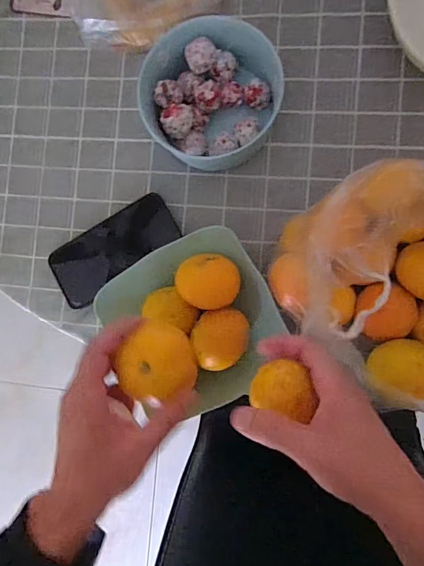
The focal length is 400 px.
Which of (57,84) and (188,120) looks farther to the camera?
(57,84)

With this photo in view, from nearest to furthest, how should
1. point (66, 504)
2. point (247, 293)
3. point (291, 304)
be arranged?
point (66, 504) → point (291, 304) → point (247, 293)

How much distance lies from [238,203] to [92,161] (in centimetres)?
19.8

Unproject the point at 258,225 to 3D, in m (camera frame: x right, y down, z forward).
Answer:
(0.055, -0.068, 0.472)

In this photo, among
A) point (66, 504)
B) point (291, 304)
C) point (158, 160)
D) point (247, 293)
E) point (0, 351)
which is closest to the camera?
point (66, 504)

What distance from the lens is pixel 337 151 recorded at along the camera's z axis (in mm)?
459

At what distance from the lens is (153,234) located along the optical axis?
1.615 feet

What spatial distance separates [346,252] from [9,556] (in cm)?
35.2

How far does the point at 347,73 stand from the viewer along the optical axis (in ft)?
1.529

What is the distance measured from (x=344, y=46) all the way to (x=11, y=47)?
0.435m

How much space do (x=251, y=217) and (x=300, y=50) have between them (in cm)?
20.9

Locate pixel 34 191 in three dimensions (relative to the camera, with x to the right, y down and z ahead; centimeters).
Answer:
(-23.3, -12.0, 51.9)

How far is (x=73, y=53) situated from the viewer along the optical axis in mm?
519

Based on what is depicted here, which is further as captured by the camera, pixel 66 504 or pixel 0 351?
pixel 0 351

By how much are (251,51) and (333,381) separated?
35.1 centimetres

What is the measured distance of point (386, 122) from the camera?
0.456 meters

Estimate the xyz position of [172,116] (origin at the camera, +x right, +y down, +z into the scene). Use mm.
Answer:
(-42, -179, 424)

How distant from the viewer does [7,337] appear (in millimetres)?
1771

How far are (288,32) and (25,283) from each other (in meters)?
0.452

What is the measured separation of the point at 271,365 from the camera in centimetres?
32.0

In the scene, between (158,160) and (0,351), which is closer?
(158,160)

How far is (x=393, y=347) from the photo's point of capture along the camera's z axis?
0.391 meters

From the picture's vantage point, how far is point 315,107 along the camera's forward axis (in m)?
0.468
